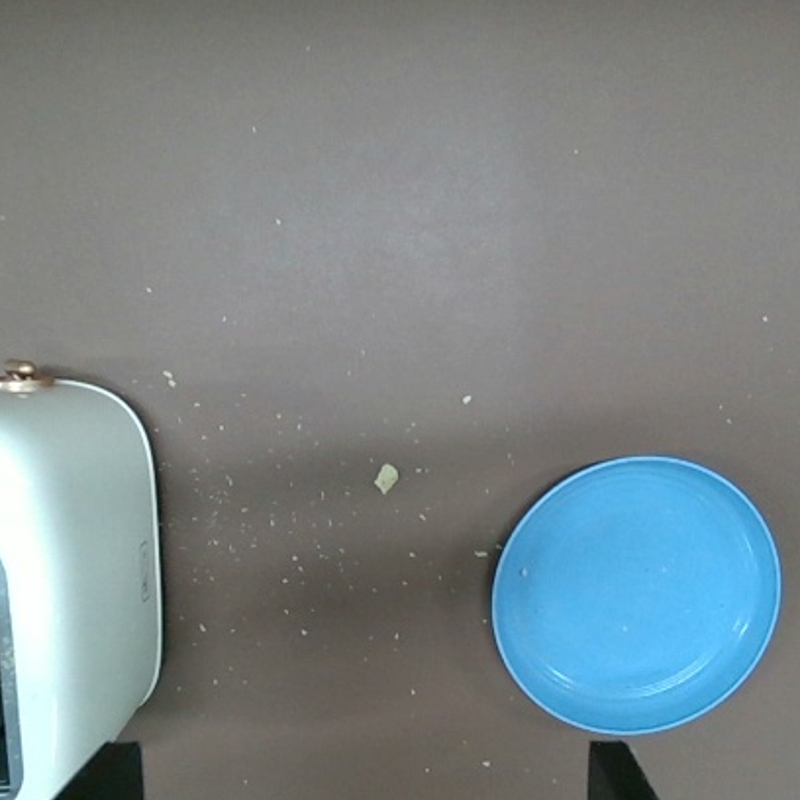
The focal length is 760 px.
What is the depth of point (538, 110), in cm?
47.2
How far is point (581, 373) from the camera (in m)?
0.505
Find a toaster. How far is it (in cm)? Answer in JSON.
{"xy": [6, 491], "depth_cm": 34.5}
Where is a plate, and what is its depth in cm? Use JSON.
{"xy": [638, 579], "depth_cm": 52.8}
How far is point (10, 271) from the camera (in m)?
0.477
